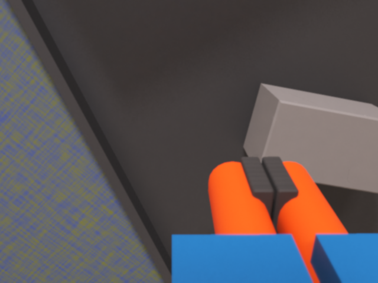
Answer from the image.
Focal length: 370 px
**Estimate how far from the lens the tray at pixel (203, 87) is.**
17.0 centimetres

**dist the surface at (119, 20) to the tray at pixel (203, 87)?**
4.7 centimetres

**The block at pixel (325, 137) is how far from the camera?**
14.9 centimetres

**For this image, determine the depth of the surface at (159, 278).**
21.3 centimetres

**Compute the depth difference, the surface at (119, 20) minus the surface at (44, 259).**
-4.7 centimetres

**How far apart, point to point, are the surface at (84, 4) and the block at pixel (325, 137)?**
11.3 centimetres

